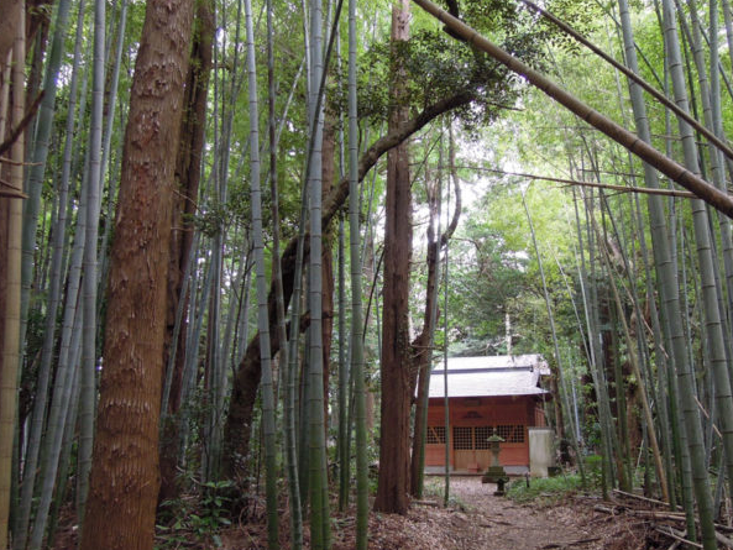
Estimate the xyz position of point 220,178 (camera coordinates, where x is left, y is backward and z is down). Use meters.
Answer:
(1.02, -4.37, -0.68)

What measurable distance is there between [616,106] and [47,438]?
5.75m

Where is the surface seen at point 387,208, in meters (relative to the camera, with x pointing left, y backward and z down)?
(-0.22, -6.15, -0.68)

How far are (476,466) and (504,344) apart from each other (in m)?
4.93

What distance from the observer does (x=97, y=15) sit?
2.72 m

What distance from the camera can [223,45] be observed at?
4508mm

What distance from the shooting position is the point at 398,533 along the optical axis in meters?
4.68

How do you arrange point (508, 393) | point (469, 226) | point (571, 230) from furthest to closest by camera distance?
point (469, 226) → point (508, 393) → point (571, 230)

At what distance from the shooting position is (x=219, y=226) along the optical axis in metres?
4.28

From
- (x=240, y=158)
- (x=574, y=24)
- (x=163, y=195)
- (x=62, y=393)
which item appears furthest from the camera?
(x=240, y=158)

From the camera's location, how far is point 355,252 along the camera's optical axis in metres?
3.18

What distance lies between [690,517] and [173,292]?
11.6ft

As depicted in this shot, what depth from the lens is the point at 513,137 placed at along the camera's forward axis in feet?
26.5

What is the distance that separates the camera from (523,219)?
31.7ft

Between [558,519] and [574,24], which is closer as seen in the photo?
[574,24]

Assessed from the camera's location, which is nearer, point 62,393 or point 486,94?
point 62,393

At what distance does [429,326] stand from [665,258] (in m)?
4.32

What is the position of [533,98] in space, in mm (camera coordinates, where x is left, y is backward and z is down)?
(-1975, -6982, -2088)

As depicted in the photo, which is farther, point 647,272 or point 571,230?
point 571,230

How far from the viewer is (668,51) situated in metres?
2.13

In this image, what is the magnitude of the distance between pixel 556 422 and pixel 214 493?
9644mm

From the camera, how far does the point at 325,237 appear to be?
15.7 ft

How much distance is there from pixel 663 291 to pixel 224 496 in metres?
3.32
